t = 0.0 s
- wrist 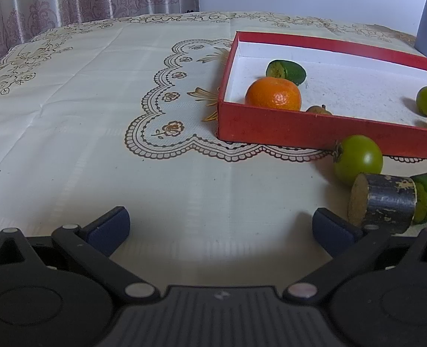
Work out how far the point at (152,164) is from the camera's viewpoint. around 7.6 inches
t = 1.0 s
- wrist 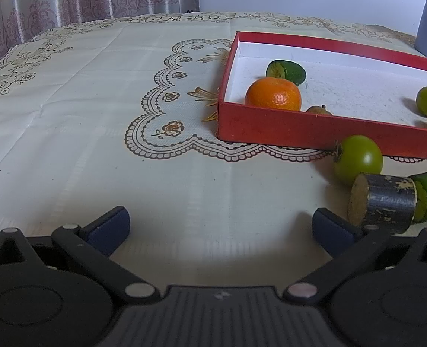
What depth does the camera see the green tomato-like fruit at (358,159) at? around 6.1 inches
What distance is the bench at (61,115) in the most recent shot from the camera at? around 9.5 inches
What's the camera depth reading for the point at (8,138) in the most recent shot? around 8.5 inches
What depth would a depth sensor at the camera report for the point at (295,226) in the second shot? around 6.0 inches
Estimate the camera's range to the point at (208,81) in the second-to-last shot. around 11.2 inches
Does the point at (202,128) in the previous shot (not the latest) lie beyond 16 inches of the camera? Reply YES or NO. NO
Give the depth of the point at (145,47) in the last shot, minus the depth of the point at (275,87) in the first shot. 6.7 inches
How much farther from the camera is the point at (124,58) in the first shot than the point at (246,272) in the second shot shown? 8.4 inches
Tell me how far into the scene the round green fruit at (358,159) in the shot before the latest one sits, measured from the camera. around 6.1 inches
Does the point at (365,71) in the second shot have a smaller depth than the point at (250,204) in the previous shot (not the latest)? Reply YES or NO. NO
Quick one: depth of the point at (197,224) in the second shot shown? around 6.1 inches
